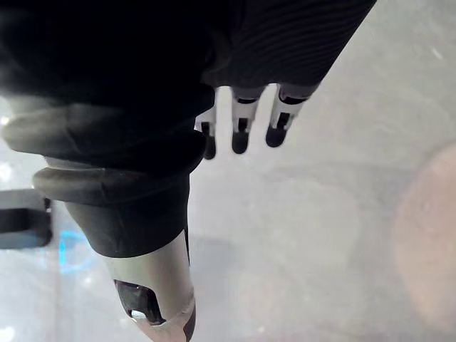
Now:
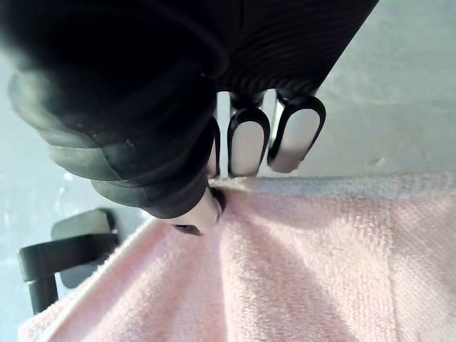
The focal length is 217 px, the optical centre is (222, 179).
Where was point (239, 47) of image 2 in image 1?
on the gripper
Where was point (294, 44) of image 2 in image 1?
on the gripper
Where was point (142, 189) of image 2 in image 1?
[109, 210]
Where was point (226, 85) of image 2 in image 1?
on the gripper
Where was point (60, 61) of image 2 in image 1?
on the gripper
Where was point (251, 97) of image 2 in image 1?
on the gripper
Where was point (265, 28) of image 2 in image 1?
on the gripper
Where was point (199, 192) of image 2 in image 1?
on the gripper
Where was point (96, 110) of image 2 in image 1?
on the gripper
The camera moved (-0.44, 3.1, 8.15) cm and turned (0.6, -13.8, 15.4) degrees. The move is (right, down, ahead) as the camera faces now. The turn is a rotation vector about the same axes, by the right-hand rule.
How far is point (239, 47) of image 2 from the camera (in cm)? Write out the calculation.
In image 1: it moves with the camera, so can't triangulate
Depth ≈ 6.1 cm
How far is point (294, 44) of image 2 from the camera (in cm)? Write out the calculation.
In image 1: it moves with the camera, so can't triangulate
Depth ≈ 6.3 cm
